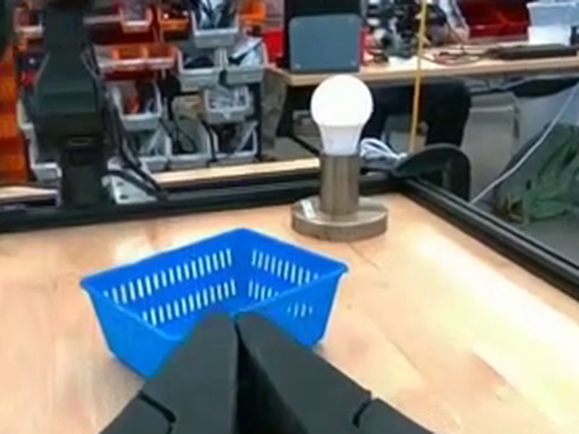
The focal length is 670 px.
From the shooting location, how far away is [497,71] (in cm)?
235.4

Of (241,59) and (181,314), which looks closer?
(181,314)

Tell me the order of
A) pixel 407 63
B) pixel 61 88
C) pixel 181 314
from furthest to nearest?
1. pixel 407 63
2. pixel 61 88
3. pixel 181 314

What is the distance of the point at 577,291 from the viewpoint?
0.554 metres

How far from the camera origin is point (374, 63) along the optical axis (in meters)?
2.346

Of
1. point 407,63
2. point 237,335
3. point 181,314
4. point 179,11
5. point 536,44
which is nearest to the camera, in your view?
point 237,335

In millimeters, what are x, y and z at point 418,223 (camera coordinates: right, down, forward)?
(125, 6, 715)

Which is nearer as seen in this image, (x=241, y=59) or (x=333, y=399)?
(x=333, y=399)

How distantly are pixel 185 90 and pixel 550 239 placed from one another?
1.513m

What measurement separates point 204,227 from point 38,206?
193mm

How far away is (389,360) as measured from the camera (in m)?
0.460

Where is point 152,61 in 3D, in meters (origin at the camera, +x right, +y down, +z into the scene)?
(-0.437, -0.494, 2.098)

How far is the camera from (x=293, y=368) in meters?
0.083

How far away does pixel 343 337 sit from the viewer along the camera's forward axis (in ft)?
1.604

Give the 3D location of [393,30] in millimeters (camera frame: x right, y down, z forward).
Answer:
(370, -696, 2625)

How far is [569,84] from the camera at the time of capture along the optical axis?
294.4 cm

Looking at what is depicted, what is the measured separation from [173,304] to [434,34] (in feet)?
8.282

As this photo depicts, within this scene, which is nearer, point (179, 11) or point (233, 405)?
point (233, 405)

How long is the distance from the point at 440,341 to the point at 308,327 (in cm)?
9.8

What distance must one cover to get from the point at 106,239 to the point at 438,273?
318mm

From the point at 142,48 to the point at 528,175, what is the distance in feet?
5.445

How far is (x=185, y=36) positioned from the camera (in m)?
2.150

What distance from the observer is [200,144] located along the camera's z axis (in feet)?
7.414
